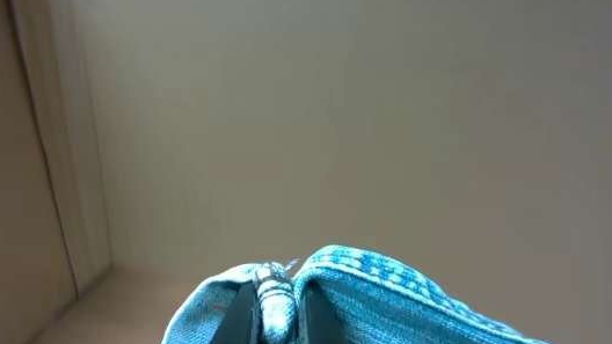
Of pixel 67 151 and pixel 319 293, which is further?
pixel 67 151

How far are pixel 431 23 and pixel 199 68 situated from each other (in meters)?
0.358

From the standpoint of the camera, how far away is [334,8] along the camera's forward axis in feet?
1.751

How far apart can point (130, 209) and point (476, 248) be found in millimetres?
657

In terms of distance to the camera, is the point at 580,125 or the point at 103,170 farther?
the point at 103,170

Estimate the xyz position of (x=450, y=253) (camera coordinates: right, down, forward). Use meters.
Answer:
(0.244, 0.137, 0.653)

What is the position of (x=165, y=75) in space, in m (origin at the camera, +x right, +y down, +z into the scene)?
(-0.240, -0.164, 0.625)

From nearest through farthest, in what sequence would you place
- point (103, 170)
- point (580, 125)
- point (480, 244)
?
point (580, 125), point (480, 244), point (103, 170)

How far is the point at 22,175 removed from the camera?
0.586m

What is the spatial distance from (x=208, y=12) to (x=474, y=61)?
39.6 cm

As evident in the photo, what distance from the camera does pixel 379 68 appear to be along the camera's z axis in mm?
554

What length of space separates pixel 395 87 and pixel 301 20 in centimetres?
16.9

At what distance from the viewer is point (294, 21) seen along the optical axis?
0.550 metres

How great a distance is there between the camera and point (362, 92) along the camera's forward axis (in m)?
0.572

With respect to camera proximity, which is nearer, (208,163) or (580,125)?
(580,125)

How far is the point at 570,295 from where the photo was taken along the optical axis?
25.26 inches

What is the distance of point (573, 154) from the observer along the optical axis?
0.550 meters

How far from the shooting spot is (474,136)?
1.857 feet

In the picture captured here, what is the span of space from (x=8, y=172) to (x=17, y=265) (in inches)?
6.31

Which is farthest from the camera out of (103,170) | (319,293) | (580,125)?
(103,170)

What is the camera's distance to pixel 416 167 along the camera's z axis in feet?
1.978

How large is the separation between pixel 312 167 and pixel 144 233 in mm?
403

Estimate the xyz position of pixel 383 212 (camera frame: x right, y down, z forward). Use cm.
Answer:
(12.9, 6.9, 64.8)
